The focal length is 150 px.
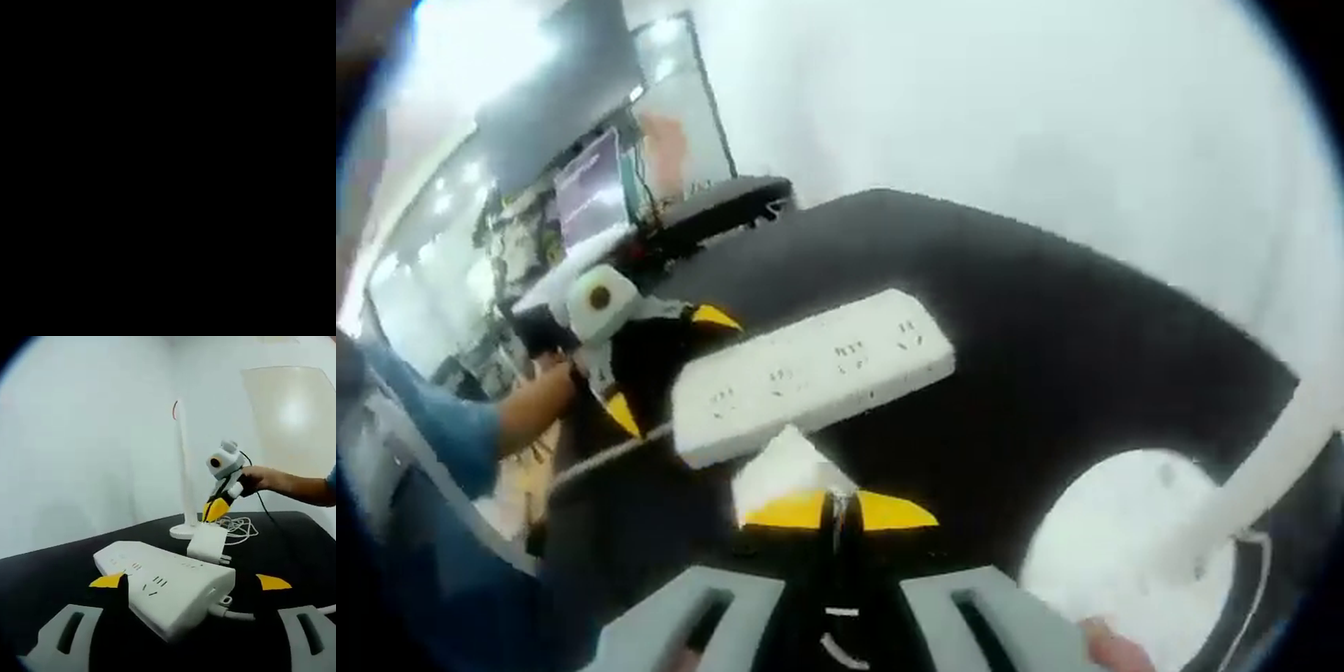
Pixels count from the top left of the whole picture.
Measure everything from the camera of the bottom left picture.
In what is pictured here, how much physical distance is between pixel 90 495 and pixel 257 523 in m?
0.594

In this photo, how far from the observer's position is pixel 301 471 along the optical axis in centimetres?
50.2

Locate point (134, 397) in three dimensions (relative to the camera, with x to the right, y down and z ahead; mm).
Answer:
(-204, -568, 638)

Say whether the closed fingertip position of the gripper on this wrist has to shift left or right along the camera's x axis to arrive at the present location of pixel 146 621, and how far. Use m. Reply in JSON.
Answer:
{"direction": "left", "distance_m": 0.036}

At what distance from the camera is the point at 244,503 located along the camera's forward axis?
716mm

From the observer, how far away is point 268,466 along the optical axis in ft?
2.011

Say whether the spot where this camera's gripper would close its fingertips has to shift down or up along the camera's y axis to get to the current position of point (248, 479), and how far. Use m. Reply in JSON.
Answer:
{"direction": "up", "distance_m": 0.111}

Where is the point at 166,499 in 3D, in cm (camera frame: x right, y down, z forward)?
(-1.0, -2.5, 82.3)

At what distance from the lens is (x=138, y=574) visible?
5.44 inches

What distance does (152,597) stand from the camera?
103 mm

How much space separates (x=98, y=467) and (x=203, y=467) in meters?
0.582

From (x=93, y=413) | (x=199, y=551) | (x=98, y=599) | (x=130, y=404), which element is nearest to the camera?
(x=98, y=599)

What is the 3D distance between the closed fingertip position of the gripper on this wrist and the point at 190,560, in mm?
41

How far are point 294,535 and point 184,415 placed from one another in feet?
1.625

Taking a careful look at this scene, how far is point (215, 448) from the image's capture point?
0.780m

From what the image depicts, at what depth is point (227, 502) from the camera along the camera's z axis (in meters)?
0.259

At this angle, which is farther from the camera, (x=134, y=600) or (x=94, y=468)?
(x=94, y=468)

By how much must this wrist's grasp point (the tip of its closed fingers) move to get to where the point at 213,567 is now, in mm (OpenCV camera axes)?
(29, 13, 15)

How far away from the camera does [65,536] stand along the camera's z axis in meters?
0.405

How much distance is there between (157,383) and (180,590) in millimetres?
1122

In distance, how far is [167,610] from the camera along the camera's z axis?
0.287ft

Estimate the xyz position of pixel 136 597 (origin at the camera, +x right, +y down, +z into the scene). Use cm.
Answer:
(-2.9, 7.8, 10.7)

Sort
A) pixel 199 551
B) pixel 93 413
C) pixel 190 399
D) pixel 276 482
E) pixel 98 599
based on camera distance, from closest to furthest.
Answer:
1. pixel 98 599
2. pixel 199 551
3. pixel 276 482
4. pixel 93 413
5. pixel 190 399

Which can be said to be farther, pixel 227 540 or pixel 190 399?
pixel 190 399

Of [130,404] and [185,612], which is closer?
[185,612]

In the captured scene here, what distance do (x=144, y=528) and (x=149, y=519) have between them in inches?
7.02

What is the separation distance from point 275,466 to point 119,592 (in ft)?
2.656
